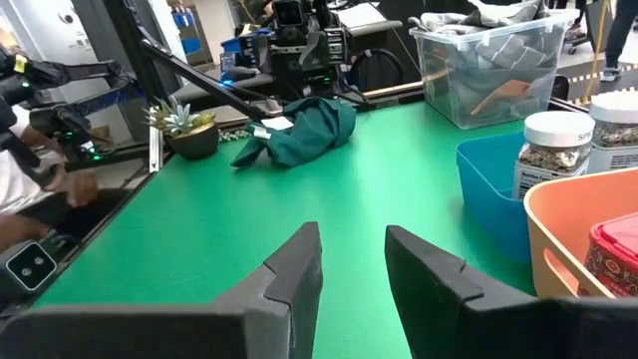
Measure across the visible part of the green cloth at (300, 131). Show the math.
Real size ≈ 23.4 cm
Endpoints: (233, 165), (351, 106)
Size in pixels = √((351 - 233)² + (165 - 106)²) = 132 px
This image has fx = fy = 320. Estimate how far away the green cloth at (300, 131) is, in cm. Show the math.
Distance = focal length · real size / size in pixels = 320 · 23.4 / 132 = 56.7 cm
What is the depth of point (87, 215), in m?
0.529
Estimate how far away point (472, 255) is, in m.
0.297
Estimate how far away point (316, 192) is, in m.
0.452
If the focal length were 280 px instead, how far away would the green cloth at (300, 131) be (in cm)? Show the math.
Distance = focal length · real size / size in pixels = 280 · 23.4 / 132 = 49.6 cm
